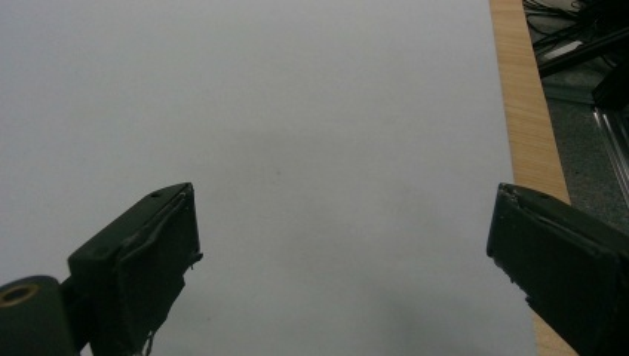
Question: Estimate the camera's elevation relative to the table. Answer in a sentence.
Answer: The camera is at 136 millimeters.

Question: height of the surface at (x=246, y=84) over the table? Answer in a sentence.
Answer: It's 0 millimeters up.

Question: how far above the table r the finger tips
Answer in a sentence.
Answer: The tips are 39 millimeters up.

